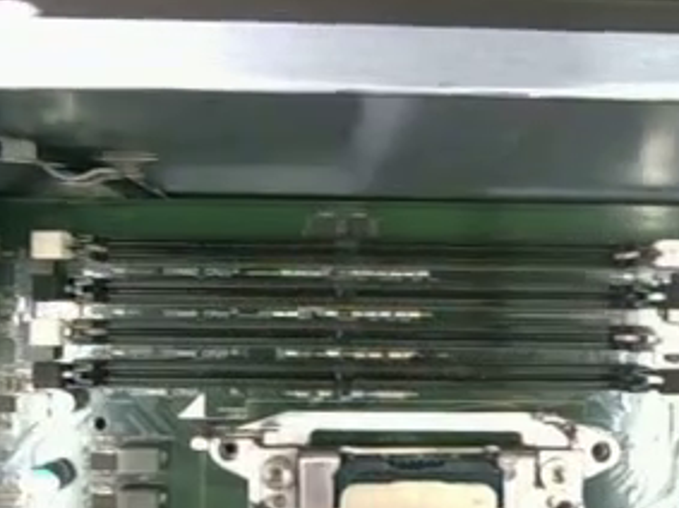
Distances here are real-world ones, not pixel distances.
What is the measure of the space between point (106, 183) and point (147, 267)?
24mm

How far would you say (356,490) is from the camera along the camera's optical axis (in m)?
0.23

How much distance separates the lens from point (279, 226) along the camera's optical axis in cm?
24.2

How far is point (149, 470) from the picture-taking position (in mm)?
232

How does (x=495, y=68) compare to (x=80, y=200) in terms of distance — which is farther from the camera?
(x=80, y=200)

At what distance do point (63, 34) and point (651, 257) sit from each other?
0.576 ft

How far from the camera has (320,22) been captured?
0.09 m

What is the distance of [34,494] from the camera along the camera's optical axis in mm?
229

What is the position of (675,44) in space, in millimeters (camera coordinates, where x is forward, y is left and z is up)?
(94, -33, 20)

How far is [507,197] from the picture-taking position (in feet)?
0.78

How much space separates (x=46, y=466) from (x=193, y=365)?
1.73 inches

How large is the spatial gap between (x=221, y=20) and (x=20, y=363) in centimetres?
16.8

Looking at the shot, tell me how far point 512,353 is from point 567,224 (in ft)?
0.12

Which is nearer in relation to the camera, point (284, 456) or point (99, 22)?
point (99, 22)

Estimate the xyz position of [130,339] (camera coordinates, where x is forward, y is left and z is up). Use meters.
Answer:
(0.237, 0.052, -0.021)

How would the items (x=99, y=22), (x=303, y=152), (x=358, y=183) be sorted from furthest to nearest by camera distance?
(x=358, y=183) > (x=303, y=152) > (x=99, y=22)

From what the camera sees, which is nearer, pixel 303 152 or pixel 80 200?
pixel 303 152

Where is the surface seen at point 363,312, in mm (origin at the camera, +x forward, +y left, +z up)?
(241, -6, -15)

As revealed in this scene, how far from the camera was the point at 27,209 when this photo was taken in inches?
9.51

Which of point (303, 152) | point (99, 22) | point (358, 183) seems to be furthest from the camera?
point (358, 183)

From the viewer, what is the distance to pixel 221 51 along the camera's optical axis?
0.09m

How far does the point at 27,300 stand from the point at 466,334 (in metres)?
0.11

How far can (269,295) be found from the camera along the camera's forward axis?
0.24 meters
